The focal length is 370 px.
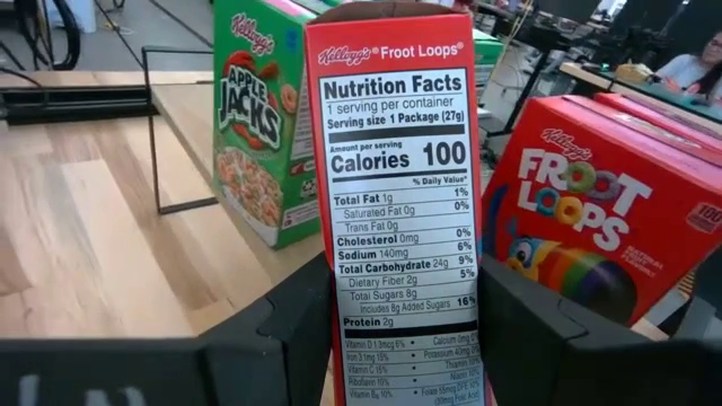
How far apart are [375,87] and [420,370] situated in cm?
7.2

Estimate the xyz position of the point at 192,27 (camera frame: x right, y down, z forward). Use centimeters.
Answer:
(-177.5, -182.0, 369.1)

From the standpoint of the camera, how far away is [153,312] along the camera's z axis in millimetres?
317

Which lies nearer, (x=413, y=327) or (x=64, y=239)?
(x=413, y=327)

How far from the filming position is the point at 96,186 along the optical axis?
1.378ft

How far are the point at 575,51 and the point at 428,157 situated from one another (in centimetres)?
294.9

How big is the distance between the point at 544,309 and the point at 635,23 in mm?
3092

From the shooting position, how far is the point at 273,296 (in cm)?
7.4

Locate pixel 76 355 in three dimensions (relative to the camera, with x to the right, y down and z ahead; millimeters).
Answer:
(-28, 14, 34)

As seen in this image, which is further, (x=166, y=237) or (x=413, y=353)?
(x=166, y=237)

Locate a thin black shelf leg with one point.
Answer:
(155, 147)

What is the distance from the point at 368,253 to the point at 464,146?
0.036m

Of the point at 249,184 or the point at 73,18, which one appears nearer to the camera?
the point at 249,184

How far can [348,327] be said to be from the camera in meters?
0.093

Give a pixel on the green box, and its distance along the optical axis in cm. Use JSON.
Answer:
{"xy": [262, 124], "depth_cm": 17.7}

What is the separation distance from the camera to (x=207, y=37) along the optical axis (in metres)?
3.568

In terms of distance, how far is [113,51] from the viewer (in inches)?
110.89

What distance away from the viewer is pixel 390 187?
90mm

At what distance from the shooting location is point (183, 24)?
364.2 centimetres
